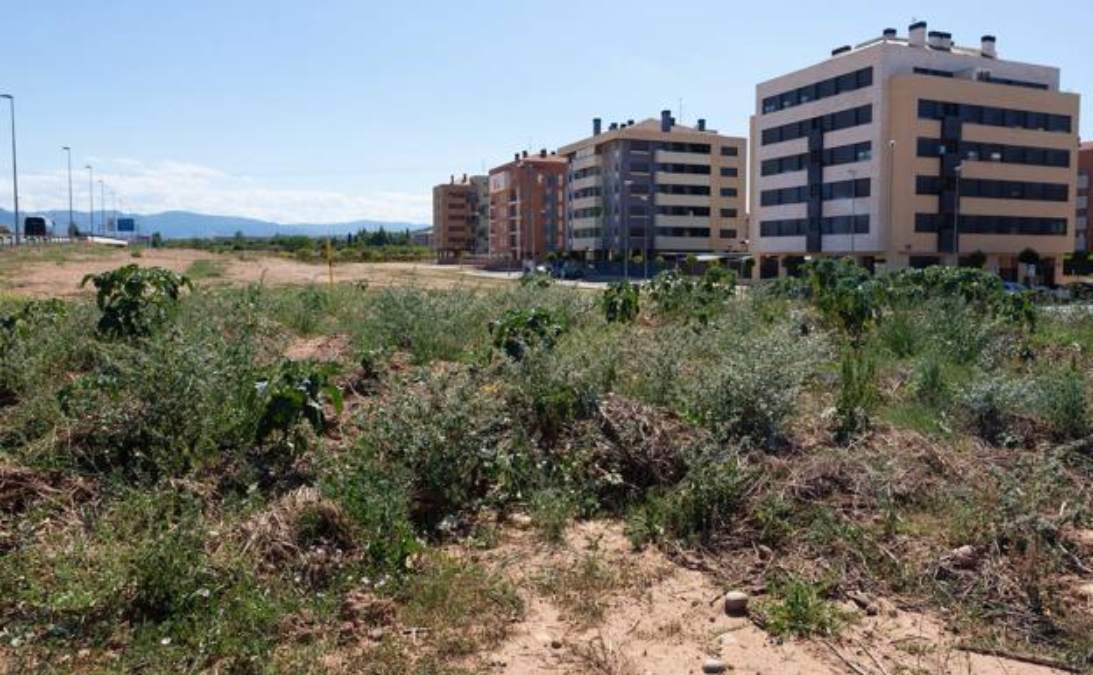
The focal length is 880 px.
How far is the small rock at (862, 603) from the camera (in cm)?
505.9
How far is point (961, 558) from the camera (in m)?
5.492
